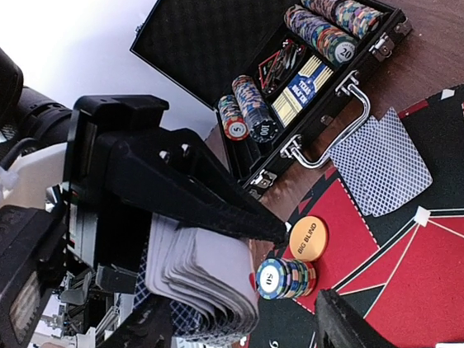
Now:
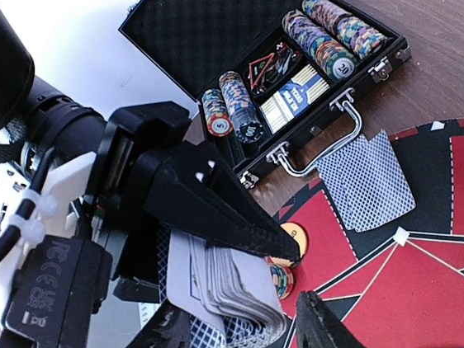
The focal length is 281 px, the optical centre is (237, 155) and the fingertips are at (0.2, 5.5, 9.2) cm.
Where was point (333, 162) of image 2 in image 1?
[346, 149]
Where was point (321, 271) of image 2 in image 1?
[343, 263]
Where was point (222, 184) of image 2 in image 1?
[202, 168]
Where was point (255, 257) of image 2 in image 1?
[228, 238]
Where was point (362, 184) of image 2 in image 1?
[376, 166]
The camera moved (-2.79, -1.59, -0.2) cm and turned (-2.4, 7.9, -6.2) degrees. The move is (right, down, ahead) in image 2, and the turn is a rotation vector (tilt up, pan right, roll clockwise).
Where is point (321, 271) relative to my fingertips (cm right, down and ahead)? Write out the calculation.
Match in image 1: (343, 263)
Lens distortion: noticeable, but triangulation still works here
Corrected for the turn = (343, 263) rotated by (2.4, -7.9, 6.2) degrees = (289, 254)
Shift in x = 289 − 321 = -32 px
Pixels from centre = 289 − 237 = 52 px
Depth = (focal length × move right − pixels from centre × move ahead) ÷ shift = (281 × (-2.79) − 52 × (-0.2)) ÷ (-32) = (-783.99 − (-10.4)) ÷ (-32) = -773.59 ÷ (-32) = 24.2 cm
Right of the camera ≈ 8.0 cm
Down from the camera ≈ 11.0 cm
Offset = (right, down, depth) − fingertips = (8.0, 11.0, 24.2) − (0.2, 5.5, 9.2) = (7.8, 5.5, 15.0) cm
Between the fingers? no
